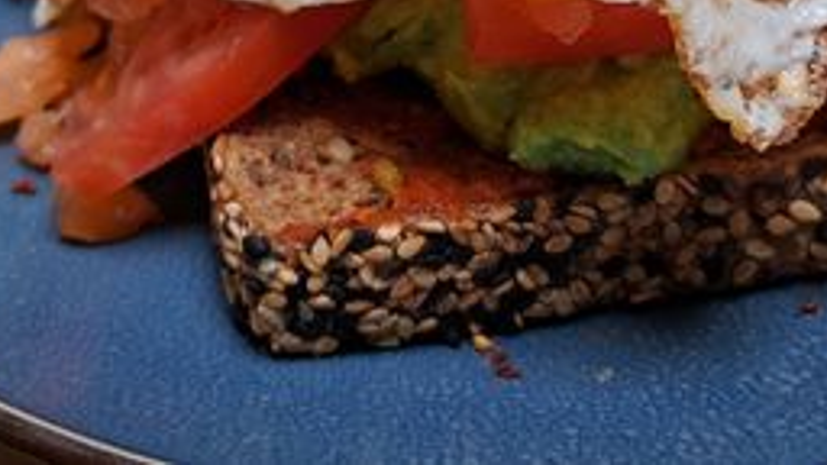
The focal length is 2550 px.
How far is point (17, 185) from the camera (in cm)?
30.3
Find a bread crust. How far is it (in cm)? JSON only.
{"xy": [524, 237], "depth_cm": 28.0}
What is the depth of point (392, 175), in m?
0.288
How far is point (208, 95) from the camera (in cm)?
29.3
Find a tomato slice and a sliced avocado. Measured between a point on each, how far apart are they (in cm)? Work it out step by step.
Tomato slice: pixel (182, 82), depth ≈ 29.3 cm
Sliced avocado: pixel (531, 98), depth ≈ 28.5 cm
Gap in the image plane ≈ 4.0 cm
Depth gap = 29.3 - 28.5 = 0.8 cm
Straight-line distance = √(gap in the image plane² + depth gap²) = √(4.0² + 0.8²) = 4.1 cm
